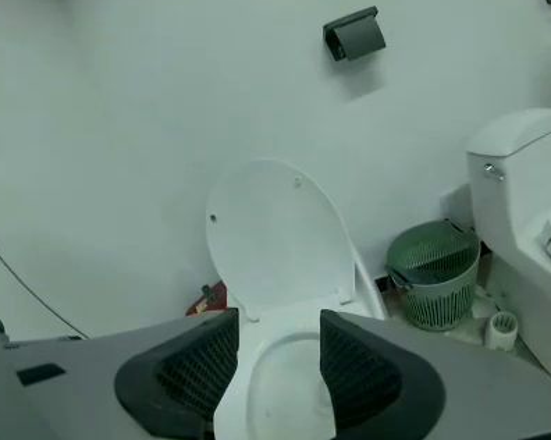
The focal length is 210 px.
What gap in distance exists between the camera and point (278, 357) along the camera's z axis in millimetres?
543

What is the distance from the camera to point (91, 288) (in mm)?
624

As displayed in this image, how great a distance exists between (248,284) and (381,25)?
3.153 feet

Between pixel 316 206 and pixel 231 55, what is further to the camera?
pixel 231 55

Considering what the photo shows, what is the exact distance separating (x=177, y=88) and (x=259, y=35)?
396 millimetres

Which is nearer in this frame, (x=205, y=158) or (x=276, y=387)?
(x=276, y=387)

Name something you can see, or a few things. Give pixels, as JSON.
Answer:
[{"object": "bowl", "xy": [274, 407]}]

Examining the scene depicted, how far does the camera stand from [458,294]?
0.528m

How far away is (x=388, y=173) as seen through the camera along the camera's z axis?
2.379ft

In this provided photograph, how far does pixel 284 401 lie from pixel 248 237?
1.490ft

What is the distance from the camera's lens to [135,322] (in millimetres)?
741

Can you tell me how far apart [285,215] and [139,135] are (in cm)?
85.1

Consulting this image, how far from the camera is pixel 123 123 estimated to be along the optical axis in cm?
84.7

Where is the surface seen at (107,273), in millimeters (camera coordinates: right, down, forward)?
(-670, 223, 704)

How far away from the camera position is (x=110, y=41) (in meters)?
0.670

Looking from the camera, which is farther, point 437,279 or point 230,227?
point 437,279

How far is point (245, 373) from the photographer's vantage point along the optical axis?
44.9 centimetres

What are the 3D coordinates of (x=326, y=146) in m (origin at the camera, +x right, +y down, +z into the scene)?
(0.188, -0.268, 0.733)
